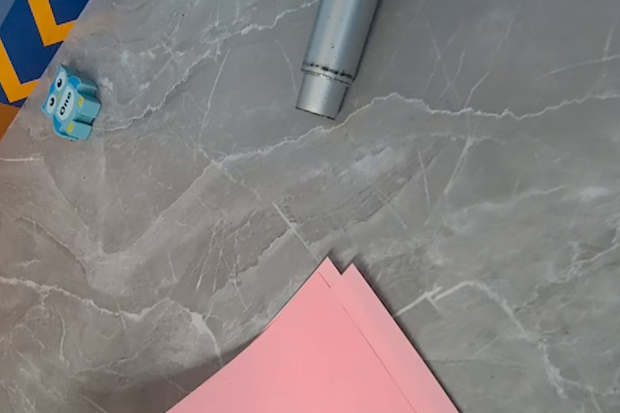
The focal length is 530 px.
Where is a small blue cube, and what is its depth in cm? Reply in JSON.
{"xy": [69, 105], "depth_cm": 49.5}
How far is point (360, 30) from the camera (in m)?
0.305
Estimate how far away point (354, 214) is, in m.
0.311
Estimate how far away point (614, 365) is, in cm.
22.2
